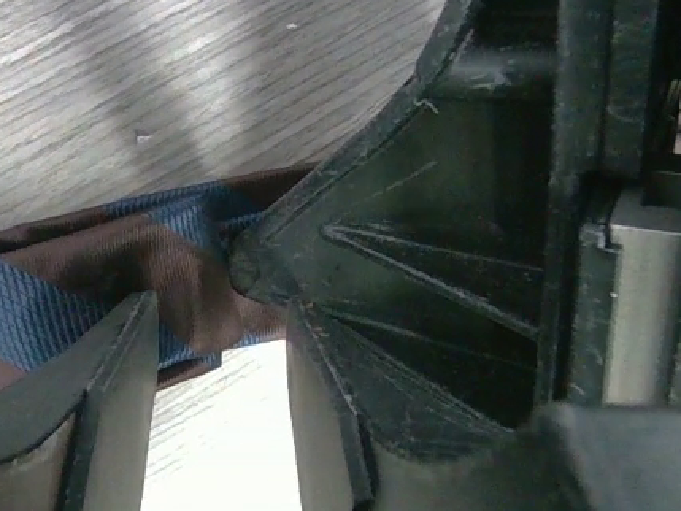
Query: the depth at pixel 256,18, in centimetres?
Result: 16.3
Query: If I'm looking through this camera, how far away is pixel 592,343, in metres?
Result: 0.095
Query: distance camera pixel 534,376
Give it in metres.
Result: 0.128
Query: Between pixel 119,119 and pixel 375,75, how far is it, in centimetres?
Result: 6.6
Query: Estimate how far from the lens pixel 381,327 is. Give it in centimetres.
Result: 14.2
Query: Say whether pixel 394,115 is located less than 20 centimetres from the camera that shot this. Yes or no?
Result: Yes
